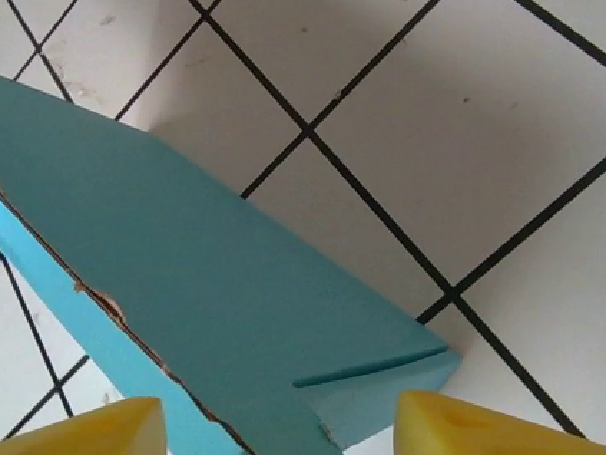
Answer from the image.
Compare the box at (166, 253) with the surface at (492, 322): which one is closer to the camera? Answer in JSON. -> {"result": "box at (166, 253)"}
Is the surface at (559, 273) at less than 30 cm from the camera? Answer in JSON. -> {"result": true}
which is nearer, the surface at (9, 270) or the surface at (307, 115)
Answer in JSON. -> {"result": "surface at (307, 115)"}
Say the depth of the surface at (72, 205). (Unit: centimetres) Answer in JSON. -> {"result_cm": 13.8}
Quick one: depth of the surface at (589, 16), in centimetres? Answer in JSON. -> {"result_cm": 22.1}
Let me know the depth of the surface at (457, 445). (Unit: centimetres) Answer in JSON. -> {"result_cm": 7.2}
